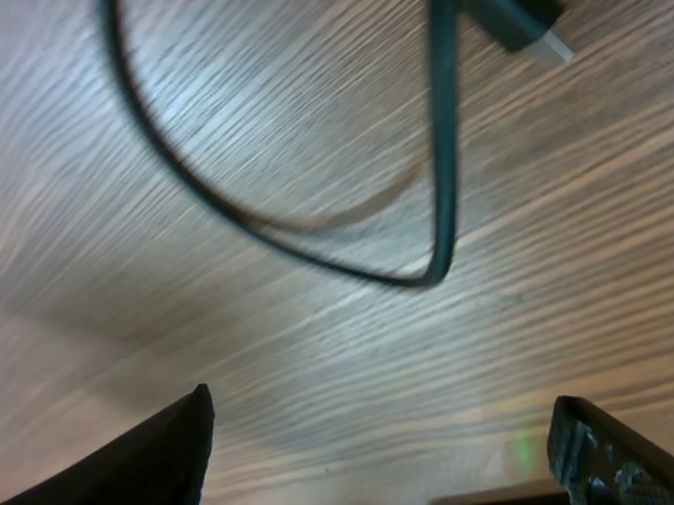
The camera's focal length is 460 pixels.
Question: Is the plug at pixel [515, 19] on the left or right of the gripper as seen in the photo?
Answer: Right.

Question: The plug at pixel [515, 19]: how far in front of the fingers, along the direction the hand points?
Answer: Approx. 65 millimeters.

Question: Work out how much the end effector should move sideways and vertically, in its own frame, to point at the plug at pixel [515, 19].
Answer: 34 millimeters to the right, then 77 millimeters up.

